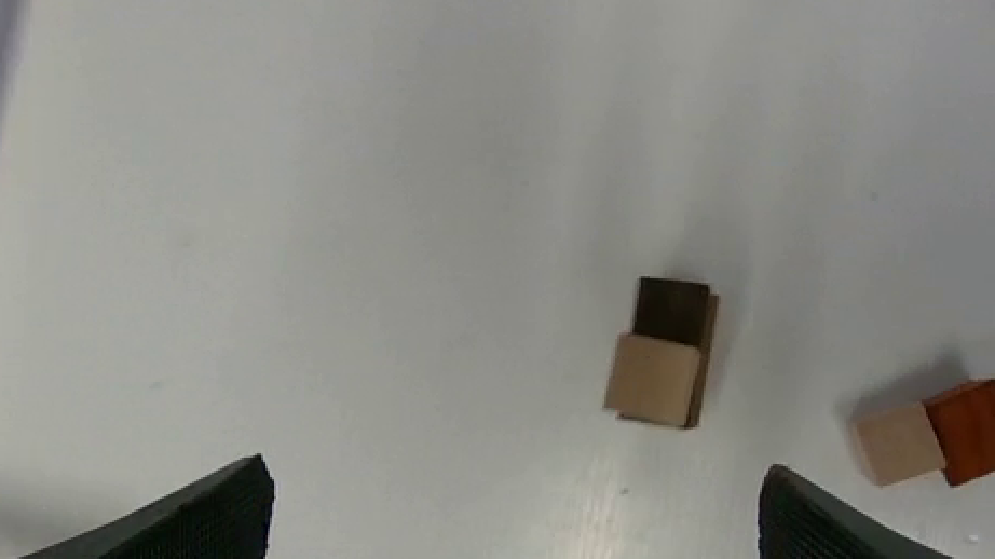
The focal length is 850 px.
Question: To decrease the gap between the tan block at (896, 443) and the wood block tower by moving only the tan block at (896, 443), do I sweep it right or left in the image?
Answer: left

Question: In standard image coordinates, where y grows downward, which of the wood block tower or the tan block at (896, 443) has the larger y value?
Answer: the tan block

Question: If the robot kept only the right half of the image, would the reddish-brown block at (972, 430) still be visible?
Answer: yes

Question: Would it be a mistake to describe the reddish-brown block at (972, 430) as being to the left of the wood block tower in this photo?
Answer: yes

